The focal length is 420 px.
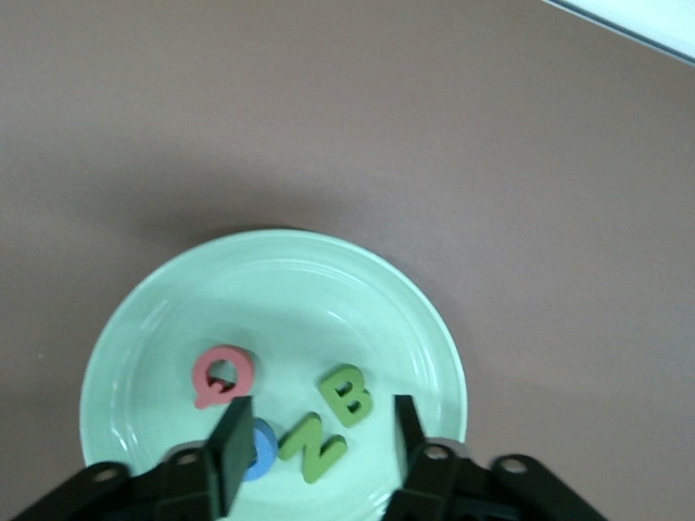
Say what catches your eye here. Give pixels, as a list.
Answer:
- blue letter (258,449)

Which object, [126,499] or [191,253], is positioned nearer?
[126,499]

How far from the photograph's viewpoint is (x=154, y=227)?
22.5 cm

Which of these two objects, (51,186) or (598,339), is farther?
(598,339)

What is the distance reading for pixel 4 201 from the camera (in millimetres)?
217

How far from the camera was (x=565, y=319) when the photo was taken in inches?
9.93

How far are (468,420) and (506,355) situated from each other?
45 millimetres

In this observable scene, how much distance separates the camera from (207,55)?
0.22 meters

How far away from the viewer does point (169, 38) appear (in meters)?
0.22

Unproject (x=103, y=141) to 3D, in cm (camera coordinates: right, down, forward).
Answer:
(-13.0, -6.4, 21.9)

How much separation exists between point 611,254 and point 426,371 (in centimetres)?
13.5

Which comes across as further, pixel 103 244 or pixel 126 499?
pixel 103 244

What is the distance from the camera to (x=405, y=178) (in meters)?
0.24

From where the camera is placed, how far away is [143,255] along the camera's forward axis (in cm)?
22.5

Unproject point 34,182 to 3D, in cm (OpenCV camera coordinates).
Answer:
(-16.5, -4.2, 21.7)

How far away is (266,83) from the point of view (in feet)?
0.74

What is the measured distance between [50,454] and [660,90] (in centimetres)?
40.7

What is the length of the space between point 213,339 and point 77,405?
8.4cm
